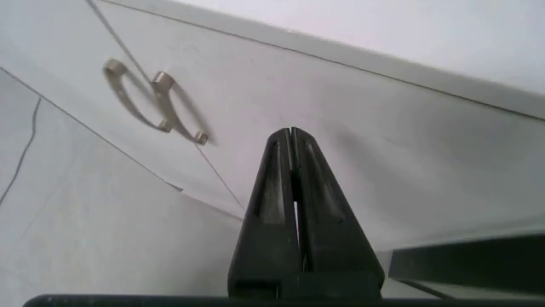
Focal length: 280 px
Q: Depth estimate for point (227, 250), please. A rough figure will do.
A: 96 centimeters or so.
